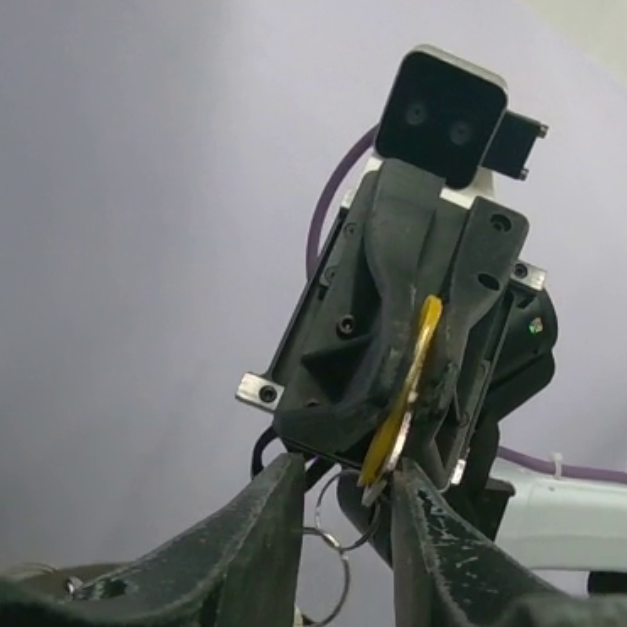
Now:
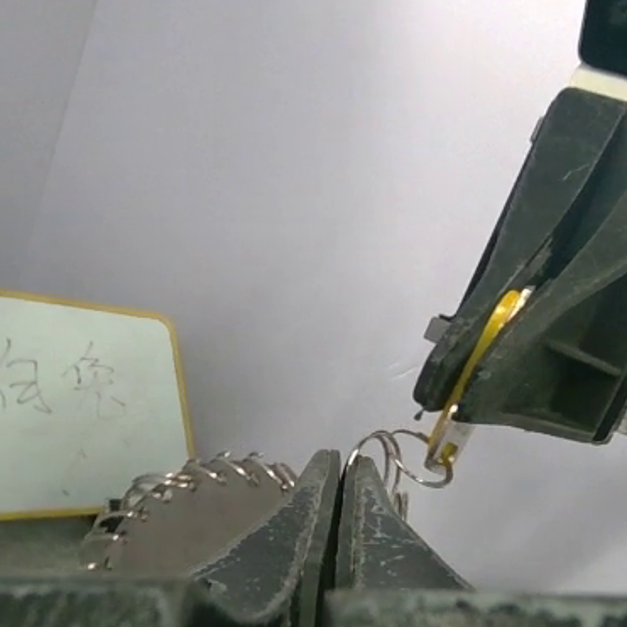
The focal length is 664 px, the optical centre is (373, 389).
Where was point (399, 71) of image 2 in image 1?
[217, 239]
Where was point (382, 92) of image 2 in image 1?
[200, 256]
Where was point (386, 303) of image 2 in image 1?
[200, 454]
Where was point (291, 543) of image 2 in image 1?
on the gripper
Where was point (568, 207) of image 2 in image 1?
moved
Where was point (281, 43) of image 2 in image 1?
[98, 202]
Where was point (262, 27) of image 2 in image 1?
[79, 186]
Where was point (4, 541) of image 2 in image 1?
out of view
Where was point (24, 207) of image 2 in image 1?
out of view
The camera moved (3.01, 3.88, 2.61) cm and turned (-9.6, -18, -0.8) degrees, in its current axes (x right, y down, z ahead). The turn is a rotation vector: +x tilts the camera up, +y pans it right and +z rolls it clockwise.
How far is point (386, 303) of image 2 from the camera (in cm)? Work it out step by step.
In image 1: (200, 454)
Lens distortion: small
Corrected for the turn = (200, 454) rotated by (9.6, 18, 0.8) degrees = (413, 340)
Disparity in y = 340 - 303 = 37 px
Pixels from centre = 340 - 389 = -49 px
Depth = (focal length * move down - pixels from centre * move ahead) / disparity = (664 * 3.88 - (-49) * 2.61) / 37 = (2576.32 - (-127.89)) / 37 = 2704.21 / 37 = 73.1 cm
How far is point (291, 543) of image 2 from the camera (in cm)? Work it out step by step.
In image 1: it moves with the camera, so can't triangulate
Estimated depth ≈ 9.5 cm
